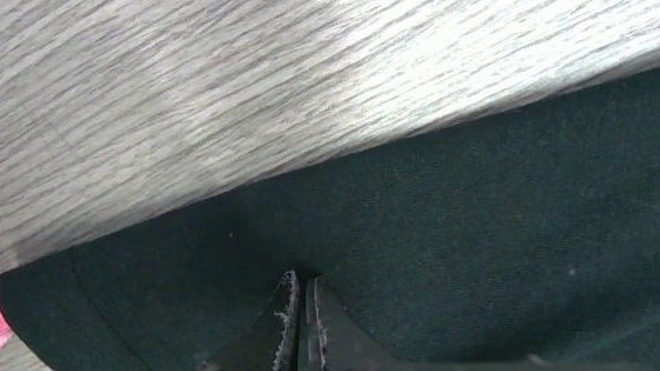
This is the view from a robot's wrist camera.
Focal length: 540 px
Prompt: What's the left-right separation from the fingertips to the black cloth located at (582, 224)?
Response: That's 2.8 inches to the right.

